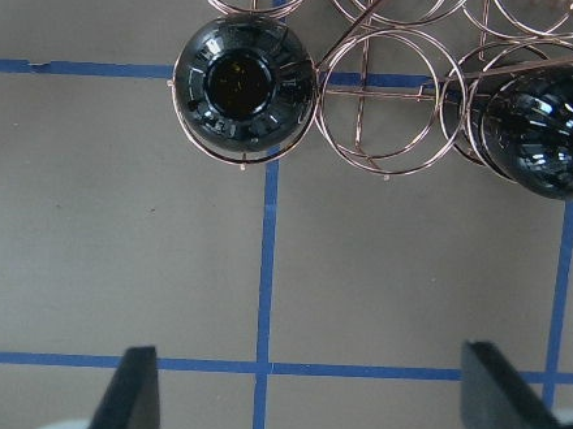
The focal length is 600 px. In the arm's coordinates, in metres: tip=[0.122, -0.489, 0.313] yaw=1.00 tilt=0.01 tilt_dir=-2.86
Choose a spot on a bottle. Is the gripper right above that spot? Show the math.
Bottle: pixel (564, 130)
Where the gripper would land: (282, 184)
Offset right in the image ≈ 0.132 m
Offset up in the image ≈ 0.052 m
Image right, in the arm's axes = (cos(yaw), sin(yaw)) = (cos(1.00), sin(1.00)) = (0.540, 0.841)
Image up, in the arm's axes = (-sin(yaw), cos(yaw)) = (-0.841, 0.540)
Move = offset right × image right + offset up × image up = 0.132 × (0.540, 0.841) + 0.052 × (-0.841, 0.540) = (0.028, 0.139) m
New position = tip + move = (0.122, -0.489) + (0.028, 0.139) = (0.150, -0.350) m
Length of the move = √(0.028² + 0.139²) = 0.142 m
Lined up (within 0.02 m)? 0.142 ≥ 0.02, so no
